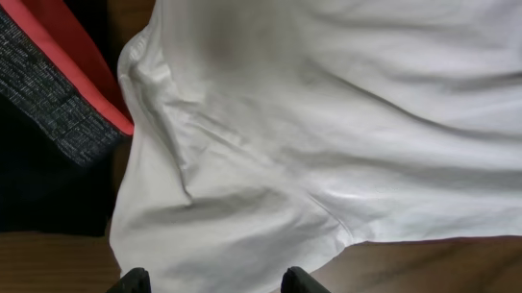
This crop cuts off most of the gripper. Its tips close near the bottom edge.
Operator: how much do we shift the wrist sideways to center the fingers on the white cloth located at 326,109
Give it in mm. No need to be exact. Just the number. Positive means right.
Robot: 79
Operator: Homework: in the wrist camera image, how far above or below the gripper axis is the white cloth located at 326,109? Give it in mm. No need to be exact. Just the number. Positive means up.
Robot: 14
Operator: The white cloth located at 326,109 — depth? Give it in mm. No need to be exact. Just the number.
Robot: 225
